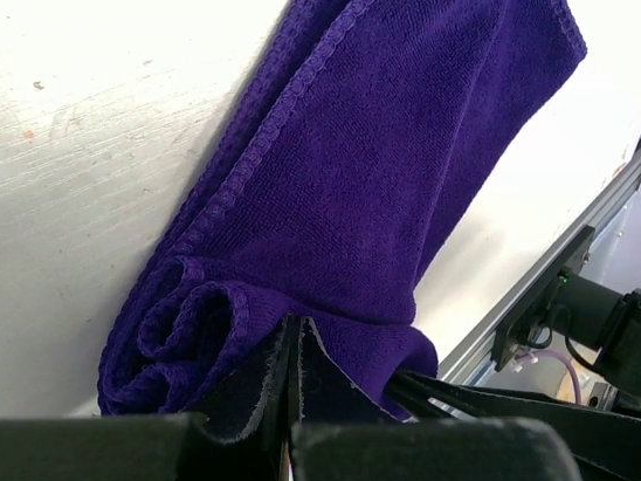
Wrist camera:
Tell me the distance between the camera and the surface at (440, 136).
168mm.

How far does the camera sit from the surface at (188, 224)?
Close to 122mm.

Tell me how far into the scene the surface at (205, 45) sits, measured from the camera.
Depth: 113mm.

